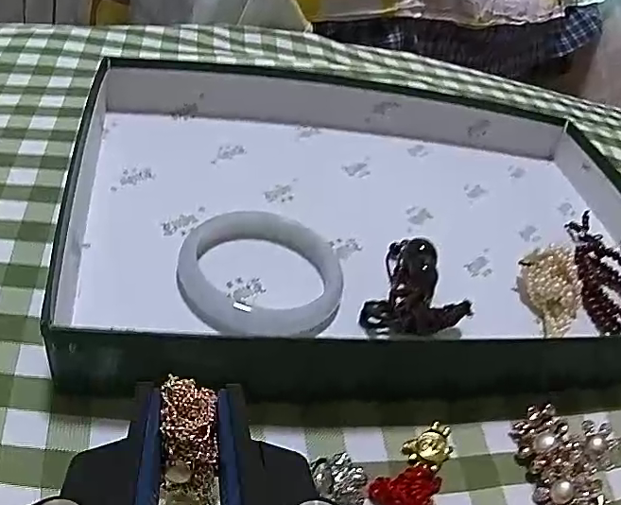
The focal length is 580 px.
The photo places the surface at (163, 266) at a depth of 238 mm.
In this image, the depth of the surface at (228, 231) is roughly 258 mm.
Seen from the camera, the surface at (186, 428) lies at a depth of 120 mm.
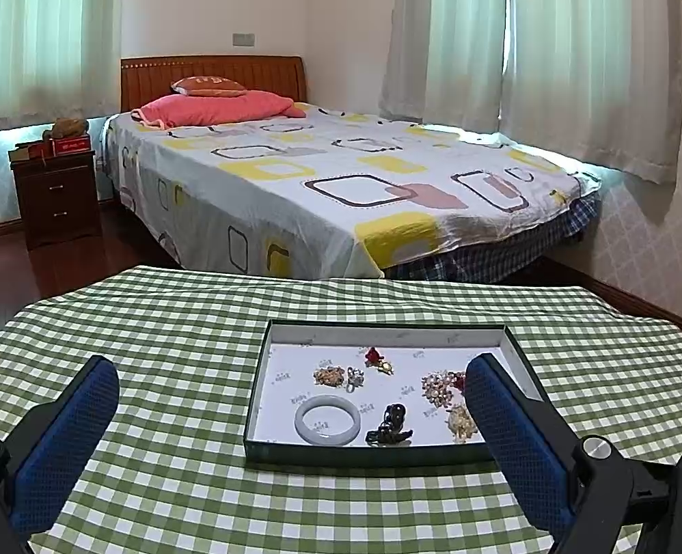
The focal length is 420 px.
The photo places the surface at (229, 223) at a depth of 1059 mm.
In this image, the depth of the surface at (135, 177) is roughly 1661 mm.
Seen from the camera, the surface at (161, 397) lies at a depth of 439 mm.
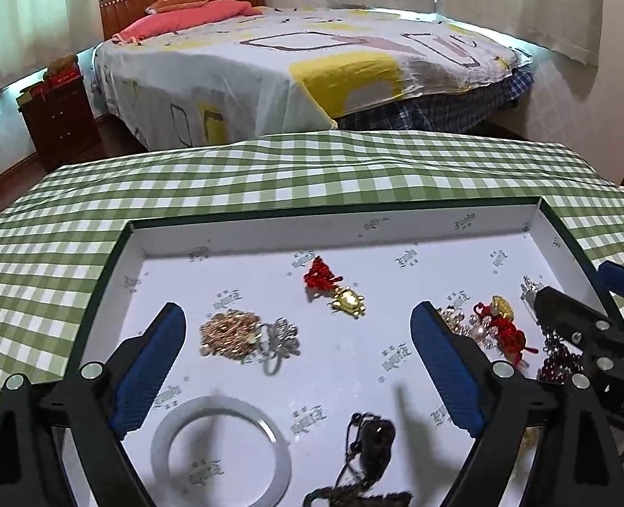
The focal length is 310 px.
The photo places the surface at (73, 191) at a depth of 284 mm.
In this image, the depth of the surface at (378, 455) is roughly 117 mm.
Seen from the camera, the surface at (441, 262) lies at a depth of 208 mm.
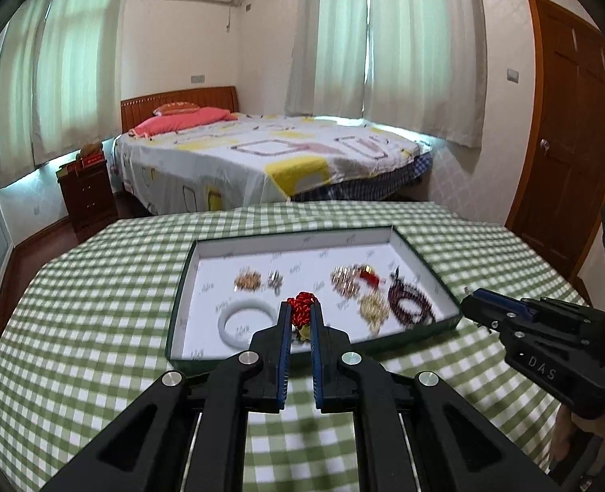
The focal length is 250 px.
The photo places the surface at (457, 79) at a depth of 1081 mm.
In this image, the depth of the surface at (222, 62) is roughly 2161 mm.
Seen from the camera, the surface at (379, 72) lies at a depth of 1411 mm.
